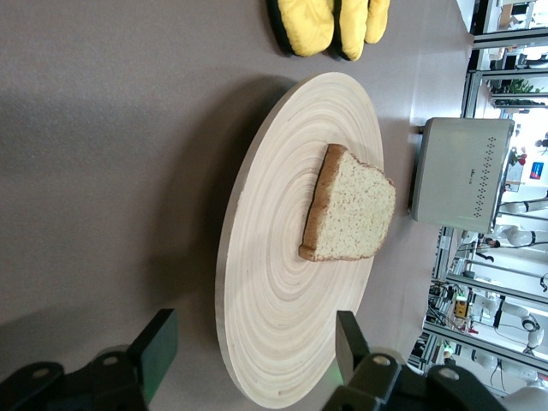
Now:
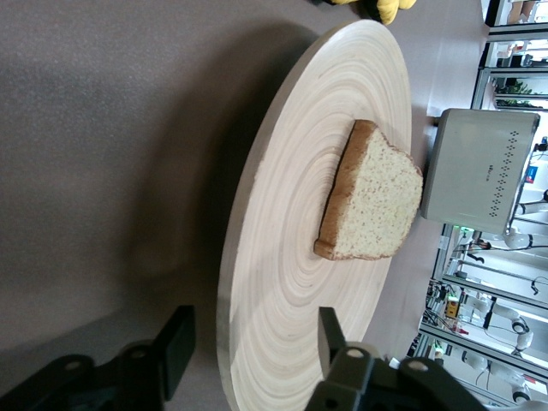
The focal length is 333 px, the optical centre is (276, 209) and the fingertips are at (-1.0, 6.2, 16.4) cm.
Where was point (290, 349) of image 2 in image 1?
[281, 336]
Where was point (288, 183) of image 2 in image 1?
[271, 201]
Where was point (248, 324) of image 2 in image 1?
[241, 312]
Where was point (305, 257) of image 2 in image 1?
[291, 259]
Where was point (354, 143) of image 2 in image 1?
[328, 163]
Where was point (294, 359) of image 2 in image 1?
[285, 344]
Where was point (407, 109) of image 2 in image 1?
[376, 130]
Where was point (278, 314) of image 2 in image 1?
[269, 307]
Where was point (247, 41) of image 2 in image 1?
[232, 96]
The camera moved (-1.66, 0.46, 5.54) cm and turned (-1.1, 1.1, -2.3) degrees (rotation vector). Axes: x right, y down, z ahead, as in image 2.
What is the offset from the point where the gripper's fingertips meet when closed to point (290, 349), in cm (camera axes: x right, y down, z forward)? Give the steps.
Same point in image 1: (281, 336)
Lens distortion: small
Without the rotation = (281, 336) rotated by (1.1, -1.1, 2.3) degrees = (270, 329)
Parallax in x = 270 − 290 = -20 px
Pixels from centre = 270 − 276 = -6 px
Depth = (focal length × move right − pixels from centre × move ahead) ÷ parallax = (333 × (-1.66) − (-6) × 5.54) ÷ (-20) = (-552.78 − (-33.24)) ÷ (-20) = -519.54 ÷ (-20) = 26.0 cm
Right of the camera = (x − centre x) × depth ÷ focal length = (290 − 276) × 26.0 ÷ 333 = 1.1 cm
Down from the camera = (y − centre y) × depth ÷ focal length = (349 − 209) × 26.0 ÷ 333 = 10.9 cm
Offset = (right, down, depth) − fingertips = (1.1, 10.9, 26.0) − (-1.0, 6.2, 16.4) = (2.1, 4.7, 9.6) cm
Between the fingers? no
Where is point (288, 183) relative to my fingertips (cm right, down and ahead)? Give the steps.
Same point in image 1: (271, 201)
Lens distortion: small
Without the rotation = (271, 201) rotated by (1.1, -1.1, 2.3) degrees = (265, 194)
Parallax in x = 265 − 288 = -23 px
Pixels from centre = 265 − 276 = -11 px
Depth = (focal length × move right − pixels from centre × move ahead) ÷ parallax = (333 × (-1.66) − (-11) × 5.54) ÷ (-23) = (-552.78 − (-60.94)) ÷ (-23) = -491.84 ÷ (-23) = 21.4 cm
Right of the camera = (x − centre x) × depth ÷ focal length = (288 − 276) × 21.4 ÷ 333 = 0.8 cm
Down from the camera = (y − centre y) × depth ÷ focal length = (183 − 209) × 21.4 ÷ 333 = -1.7 cm
Offset = (right, down, depth) − fingertips = (0.8, -1.7, 21.4) − (-1.0, 6.2, 16.4) = (1.8, -7.9, 5.0) cm
Between the fingers? no
